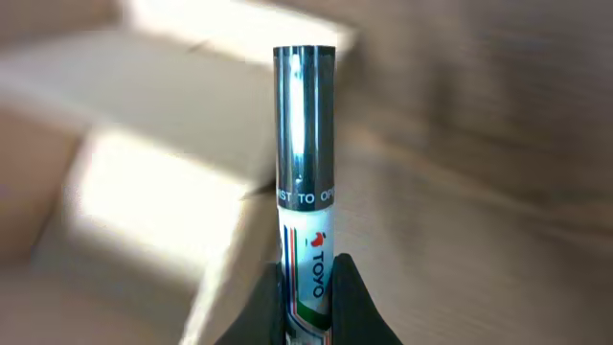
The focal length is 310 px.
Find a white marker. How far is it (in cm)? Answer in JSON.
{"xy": [303, 61], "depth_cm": 7.0}
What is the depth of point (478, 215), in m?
0.22
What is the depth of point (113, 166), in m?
0.26
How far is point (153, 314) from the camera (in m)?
0.25
